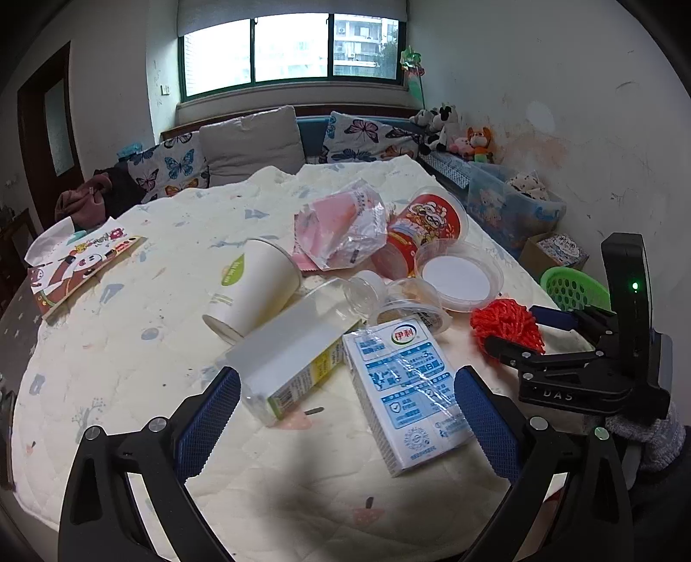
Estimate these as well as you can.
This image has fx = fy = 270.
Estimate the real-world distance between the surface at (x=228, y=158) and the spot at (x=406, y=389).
approximately 1.61 m

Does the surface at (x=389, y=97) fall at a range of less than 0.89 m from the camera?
no

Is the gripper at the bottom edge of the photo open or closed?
It is open.

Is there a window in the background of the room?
Yes, there is a window in the wall at the back of the room.

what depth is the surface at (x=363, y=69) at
approximately 1.81 m

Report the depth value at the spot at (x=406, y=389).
approximately 0.16 m

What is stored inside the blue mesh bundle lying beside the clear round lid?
The stringy bundle beside the clear round lid is red, not blue, and nothing can be seen stored inside it.

